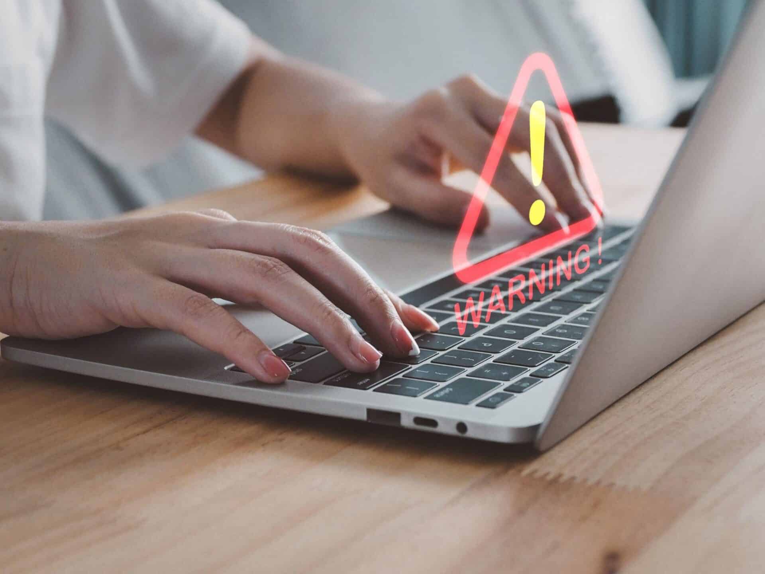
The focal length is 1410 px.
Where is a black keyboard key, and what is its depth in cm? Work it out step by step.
Location: (366, 376)
Edges: (325, 384), (408, 367)
Size in pixels = √((408 - 325)² + (384 - 367)²) = 85 px
Actual size ≈ 3.8 cm
Distance = focal length × actual size / size in pixels = 1410 × 3.8 / 85 = 63.0 cm
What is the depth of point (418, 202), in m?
0.963
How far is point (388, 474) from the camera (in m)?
0.590
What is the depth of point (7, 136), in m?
1.025
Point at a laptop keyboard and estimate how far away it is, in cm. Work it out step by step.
Location: (482, 344)
Edges: (234, 369), (626, 249)
Size in pixels = √((626 - 234)² + (369 - 249)²) = 410 px
Actual size ≈ 19.4 cm
Distance = focal length × actual size / size in pixels = 1410 × 19.4 / 410 = 66.7 cm
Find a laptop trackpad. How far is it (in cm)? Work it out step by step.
Location: (420, 245)
Edges: (345, 251), (532, 232)
Size in pixels = √((532 - 345)² + (251 - 232)²) = 188 px
Actual size ≈ 11.9 cm
Distance = focal length × actual size / size in pixels = 1410 × 11.9 / 188 = 89.2 cm
